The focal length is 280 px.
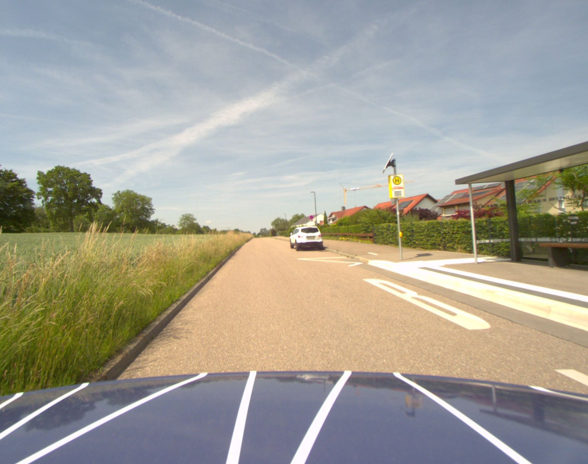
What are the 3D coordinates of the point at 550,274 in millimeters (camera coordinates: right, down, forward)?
(6101, 1030, 7811)

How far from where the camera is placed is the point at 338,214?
66526 mm

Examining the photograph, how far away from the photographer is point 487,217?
13199 mm

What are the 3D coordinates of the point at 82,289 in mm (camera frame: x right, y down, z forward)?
(-2635, 719, 3125)

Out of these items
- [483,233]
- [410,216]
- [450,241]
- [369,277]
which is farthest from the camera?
[410,216]

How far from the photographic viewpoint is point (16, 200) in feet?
138

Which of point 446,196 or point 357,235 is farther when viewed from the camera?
point 446,196

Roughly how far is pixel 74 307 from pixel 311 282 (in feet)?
21.3

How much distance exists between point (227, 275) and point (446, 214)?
1318 inches

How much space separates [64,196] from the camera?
69.8 m

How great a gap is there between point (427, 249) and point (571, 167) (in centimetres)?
801

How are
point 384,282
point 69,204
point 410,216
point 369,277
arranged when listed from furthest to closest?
point 69,204 > point 410,216 > point 369,277 > point 384,282

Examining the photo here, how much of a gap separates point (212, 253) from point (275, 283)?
4270 millimetres

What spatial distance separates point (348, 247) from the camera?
64.3 feet

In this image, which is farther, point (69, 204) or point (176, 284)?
point (69, 204)

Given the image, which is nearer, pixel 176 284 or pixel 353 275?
pixel 176 284

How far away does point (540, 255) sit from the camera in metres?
9.22

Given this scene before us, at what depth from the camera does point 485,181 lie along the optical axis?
8.05 meters

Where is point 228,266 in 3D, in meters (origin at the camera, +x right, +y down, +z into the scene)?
(-3.10, 1.58, 12.55)

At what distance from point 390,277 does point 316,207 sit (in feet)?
93.6

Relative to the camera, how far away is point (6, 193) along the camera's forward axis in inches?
1505

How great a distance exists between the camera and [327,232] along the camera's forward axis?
3398 centimetres

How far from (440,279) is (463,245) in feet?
17.2
